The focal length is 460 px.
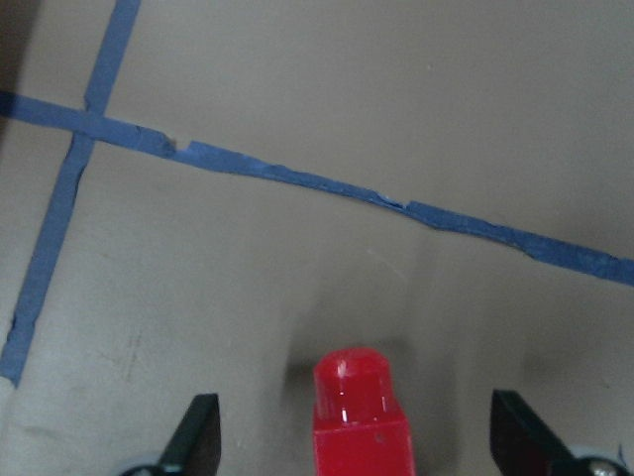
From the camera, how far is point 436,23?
18.2 cm

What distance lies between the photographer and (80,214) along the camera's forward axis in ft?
0.592

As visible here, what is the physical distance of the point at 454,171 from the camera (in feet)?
0.587

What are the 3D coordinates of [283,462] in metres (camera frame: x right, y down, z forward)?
(-0.015, 0.087, 0.174)

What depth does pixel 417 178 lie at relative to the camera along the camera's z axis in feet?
0.588

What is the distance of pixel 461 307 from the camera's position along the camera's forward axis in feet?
0.579

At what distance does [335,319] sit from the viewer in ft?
0.580

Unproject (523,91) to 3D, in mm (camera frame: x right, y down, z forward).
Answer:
(79, -56, 180)

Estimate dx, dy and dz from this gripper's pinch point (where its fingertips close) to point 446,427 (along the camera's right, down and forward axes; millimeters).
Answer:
(36, 13, 14)

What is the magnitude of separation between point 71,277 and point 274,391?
0.299 feet

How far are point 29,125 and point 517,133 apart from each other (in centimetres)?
19.4

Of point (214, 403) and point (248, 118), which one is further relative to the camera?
point (248, 118)

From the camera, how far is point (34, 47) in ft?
0.603

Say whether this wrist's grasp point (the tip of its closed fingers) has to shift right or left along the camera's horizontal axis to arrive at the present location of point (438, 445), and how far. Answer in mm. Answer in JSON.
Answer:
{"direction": "right", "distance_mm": 33}

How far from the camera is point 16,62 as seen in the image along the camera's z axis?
0.602ft

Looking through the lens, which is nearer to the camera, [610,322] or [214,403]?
[214,403]

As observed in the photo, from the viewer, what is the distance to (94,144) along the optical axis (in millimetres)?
181

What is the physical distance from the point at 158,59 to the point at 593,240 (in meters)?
0.186

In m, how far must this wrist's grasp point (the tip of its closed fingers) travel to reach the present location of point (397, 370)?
0.025

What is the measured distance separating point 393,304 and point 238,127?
92mm

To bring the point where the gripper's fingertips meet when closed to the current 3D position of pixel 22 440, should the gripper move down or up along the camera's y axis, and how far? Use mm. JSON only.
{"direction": "down", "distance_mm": 20}

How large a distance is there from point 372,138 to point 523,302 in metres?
0.086

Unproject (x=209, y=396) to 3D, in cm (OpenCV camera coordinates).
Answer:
(-3.5, 5.0, 14.2)

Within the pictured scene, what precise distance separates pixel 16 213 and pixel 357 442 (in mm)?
156

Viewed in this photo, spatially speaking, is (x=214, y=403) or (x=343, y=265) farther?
(x=343, y=265)
